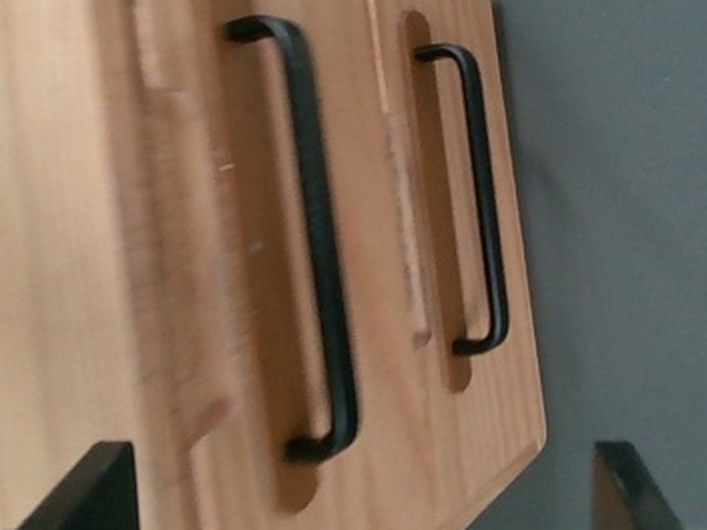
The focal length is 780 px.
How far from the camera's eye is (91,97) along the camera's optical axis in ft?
0.821

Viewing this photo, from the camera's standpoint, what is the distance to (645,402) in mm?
504

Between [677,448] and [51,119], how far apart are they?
0.423m

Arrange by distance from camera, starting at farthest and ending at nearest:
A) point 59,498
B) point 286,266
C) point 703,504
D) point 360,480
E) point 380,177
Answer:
point 703,504, point 380,177, point 360,480, point 286,266, point 59,498

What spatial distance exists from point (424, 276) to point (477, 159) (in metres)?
0.072

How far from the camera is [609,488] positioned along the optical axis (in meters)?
0.124

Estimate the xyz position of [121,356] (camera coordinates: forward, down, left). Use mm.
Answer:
(256, 28, 74)

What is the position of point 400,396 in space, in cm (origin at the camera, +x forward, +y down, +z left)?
(38.4, 6.3, -2.4)

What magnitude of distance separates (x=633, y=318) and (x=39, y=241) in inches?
14.60

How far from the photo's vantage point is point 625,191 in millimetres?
489

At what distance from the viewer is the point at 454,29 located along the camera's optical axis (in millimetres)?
462

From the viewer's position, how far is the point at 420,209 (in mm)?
411

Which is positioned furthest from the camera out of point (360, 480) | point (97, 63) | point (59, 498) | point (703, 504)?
point (703, 504)

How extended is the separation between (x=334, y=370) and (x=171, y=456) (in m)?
0.069

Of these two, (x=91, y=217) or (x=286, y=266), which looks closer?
(x=91, y=217)

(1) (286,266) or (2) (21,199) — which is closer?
(2) (21,199)

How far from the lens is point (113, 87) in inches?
9.96

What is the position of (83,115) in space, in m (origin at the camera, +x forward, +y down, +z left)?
(0.253, -0.049, 0.087)

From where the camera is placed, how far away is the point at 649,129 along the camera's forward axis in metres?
0.473

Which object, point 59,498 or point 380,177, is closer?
point 59,498

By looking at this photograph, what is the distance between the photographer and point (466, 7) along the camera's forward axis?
1.569ft

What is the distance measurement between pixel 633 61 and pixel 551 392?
23.1cm
